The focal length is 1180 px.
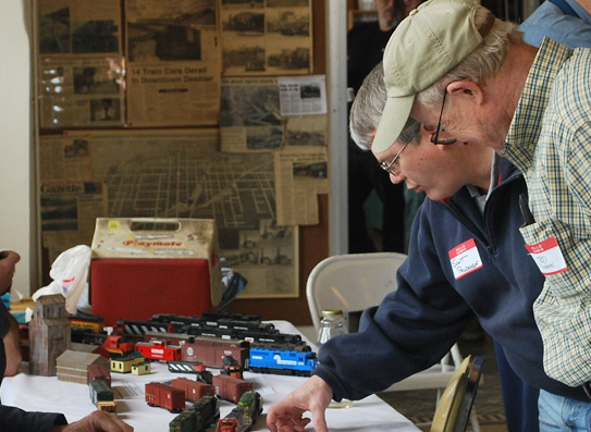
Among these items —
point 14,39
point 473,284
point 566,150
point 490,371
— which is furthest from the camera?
point 490,371

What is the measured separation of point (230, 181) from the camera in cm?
696

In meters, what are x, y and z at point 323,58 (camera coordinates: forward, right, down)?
(6.90, 0.17, -0.92)

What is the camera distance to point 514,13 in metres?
7.93

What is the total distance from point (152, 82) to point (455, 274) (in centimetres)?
474

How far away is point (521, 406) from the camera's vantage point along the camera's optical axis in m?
3.03

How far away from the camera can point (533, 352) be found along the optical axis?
2.25 meters

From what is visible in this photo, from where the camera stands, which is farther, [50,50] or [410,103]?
[50,50]

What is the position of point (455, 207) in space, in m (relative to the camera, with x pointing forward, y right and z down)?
(2.27, 0.31, -0.02)

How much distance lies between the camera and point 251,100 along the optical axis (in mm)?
6923

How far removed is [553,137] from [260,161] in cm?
528

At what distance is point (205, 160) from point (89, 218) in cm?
74

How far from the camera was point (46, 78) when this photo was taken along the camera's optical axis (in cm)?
690

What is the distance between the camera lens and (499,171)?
2124 mm

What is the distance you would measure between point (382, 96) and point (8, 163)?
320cm

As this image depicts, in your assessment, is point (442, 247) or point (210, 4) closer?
point (442, 247)

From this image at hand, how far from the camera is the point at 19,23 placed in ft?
16.5

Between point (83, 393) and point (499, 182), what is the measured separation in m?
1.30

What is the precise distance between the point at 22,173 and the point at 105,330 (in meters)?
1.73

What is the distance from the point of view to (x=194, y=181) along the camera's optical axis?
6951 millimetres

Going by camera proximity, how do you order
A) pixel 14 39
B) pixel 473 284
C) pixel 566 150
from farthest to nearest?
pixel 14 39, pixel 473 284, pixel 566 150

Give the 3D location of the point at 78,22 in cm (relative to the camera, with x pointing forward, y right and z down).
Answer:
(687, -123, -110)

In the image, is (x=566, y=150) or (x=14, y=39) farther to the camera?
(x=14, y=39)
